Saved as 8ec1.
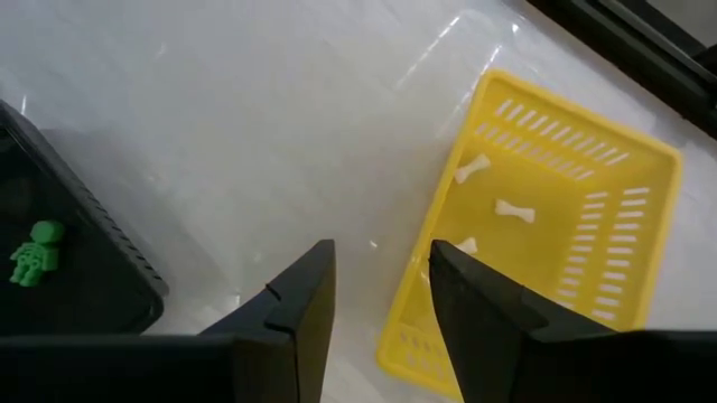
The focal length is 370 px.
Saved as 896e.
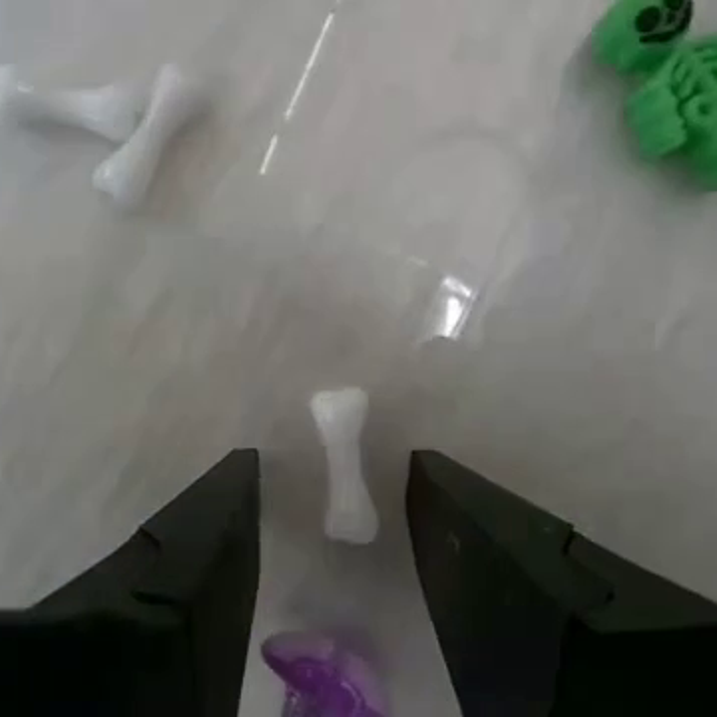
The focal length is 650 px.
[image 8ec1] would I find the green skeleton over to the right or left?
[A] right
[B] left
[B] left
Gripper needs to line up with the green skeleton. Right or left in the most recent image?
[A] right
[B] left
[A] right
